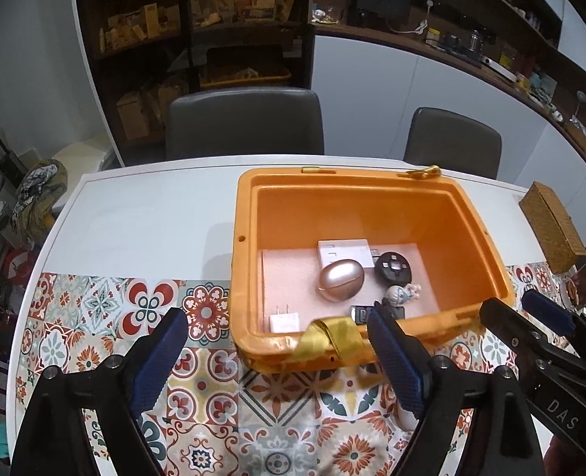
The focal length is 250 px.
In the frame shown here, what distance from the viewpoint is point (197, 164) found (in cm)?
49.8

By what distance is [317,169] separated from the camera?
0.275m

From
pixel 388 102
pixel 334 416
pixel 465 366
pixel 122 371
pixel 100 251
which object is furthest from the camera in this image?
pixel 388 102

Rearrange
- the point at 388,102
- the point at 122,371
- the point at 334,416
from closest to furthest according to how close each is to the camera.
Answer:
1. the point at 122,371
2. the point at 334,416
3. the point at 388,102

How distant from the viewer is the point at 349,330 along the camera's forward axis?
0.164 meters

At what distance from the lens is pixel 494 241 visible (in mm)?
430

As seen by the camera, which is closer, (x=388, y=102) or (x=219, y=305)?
(x=219, y=305)

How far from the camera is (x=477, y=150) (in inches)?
21.53

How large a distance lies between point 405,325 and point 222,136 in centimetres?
54.2

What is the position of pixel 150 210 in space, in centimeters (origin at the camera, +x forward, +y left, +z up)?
(41.6, 26.7, 5.3)

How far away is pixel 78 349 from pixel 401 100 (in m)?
1.171

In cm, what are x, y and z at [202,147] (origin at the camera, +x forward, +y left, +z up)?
(54.7, 21.5, 21.9)

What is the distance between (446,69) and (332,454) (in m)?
1.171

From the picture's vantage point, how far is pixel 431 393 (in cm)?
5.9

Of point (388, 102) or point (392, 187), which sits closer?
point (392, 187)

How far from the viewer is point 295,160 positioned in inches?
20.48

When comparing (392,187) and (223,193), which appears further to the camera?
(223,193)

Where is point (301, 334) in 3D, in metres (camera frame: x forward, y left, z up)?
(0.167, -0.006, -0.067)

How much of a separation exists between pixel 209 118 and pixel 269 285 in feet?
1.376

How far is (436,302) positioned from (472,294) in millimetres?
80

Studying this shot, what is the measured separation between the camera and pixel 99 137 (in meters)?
1.062

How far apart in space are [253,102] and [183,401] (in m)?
0.582

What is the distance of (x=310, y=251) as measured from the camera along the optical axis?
37.0 cm
